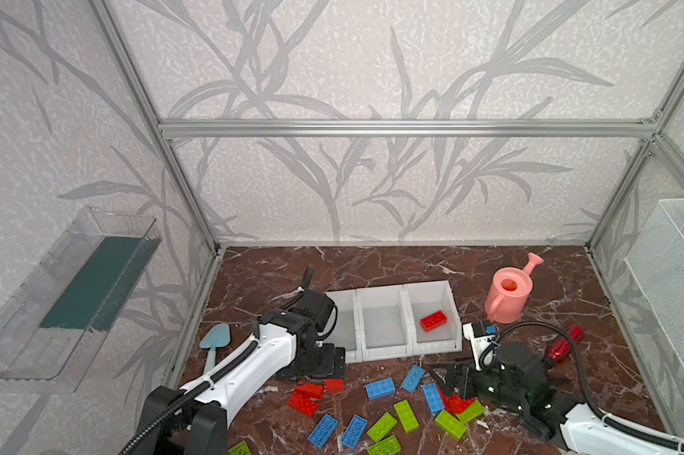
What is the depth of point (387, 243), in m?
1.25
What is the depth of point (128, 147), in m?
0.89
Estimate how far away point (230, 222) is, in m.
1.21
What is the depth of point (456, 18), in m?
0.81
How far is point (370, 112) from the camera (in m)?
0.95
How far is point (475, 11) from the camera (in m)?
0.80
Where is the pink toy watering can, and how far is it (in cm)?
(507, 298), 97.2 cm
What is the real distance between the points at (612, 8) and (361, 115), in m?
0.56
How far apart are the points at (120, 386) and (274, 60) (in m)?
0.78
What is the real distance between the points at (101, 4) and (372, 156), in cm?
61.4
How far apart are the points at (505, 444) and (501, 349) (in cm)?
29.5
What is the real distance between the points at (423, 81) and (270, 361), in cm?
70.3
